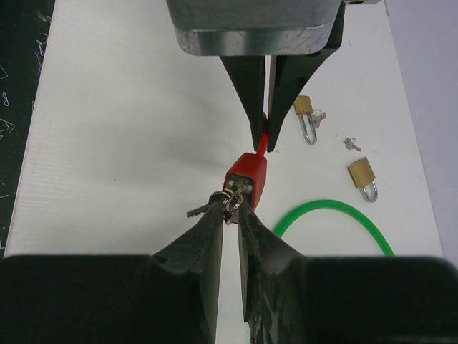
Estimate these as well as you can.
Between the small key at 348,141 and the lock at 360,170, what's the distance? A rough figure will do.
54 millimetres
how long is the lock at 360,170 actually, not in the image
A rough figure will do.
74 millimetres
